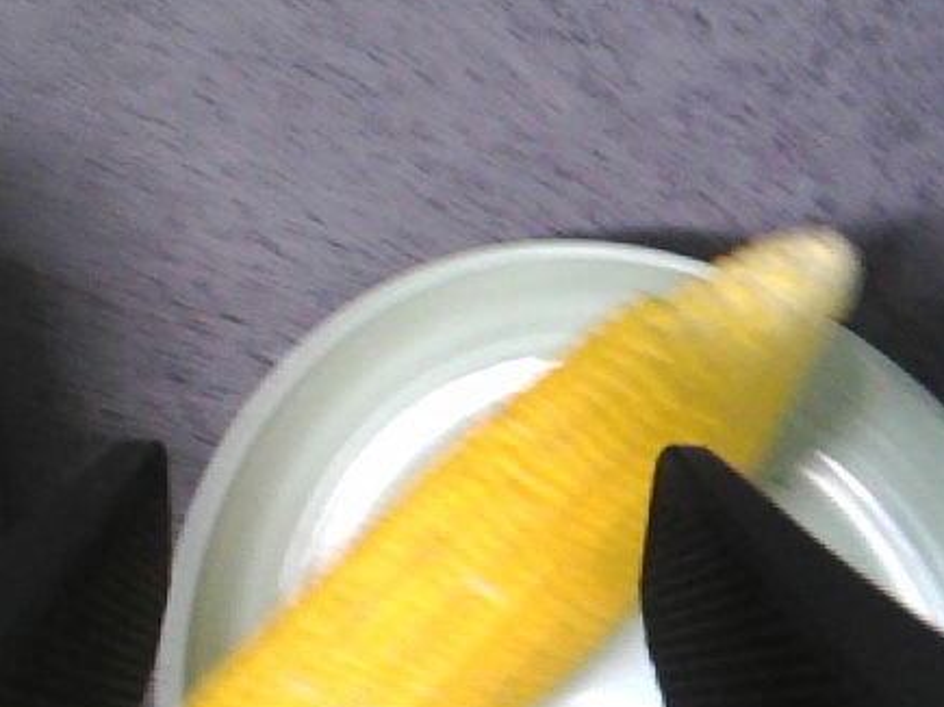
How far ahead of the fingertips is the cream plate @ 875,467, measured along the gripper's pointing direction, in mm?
Still 74 mm.
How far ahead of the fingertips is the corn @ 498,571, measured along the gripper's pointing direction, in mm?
Still 71 mm.
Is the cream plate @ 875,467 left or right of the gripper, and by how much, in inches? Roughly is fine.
3 in right or so.
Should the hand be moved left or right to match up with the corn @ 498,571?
That's right.
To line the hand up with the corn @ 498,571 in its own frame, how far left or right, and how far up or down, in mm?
Move the gripper 17 mm right and 61 mm down.
